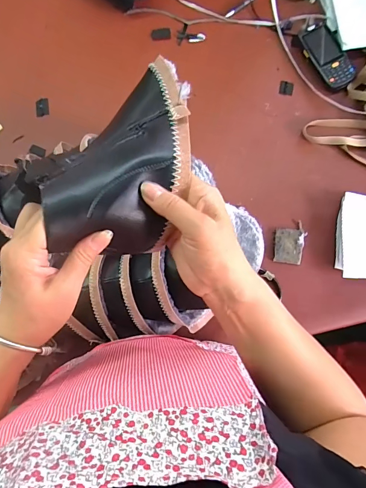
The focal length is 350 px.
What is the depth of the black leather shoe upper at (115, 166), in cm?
34.1
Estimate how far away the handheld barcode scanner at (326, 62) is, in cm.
74.6
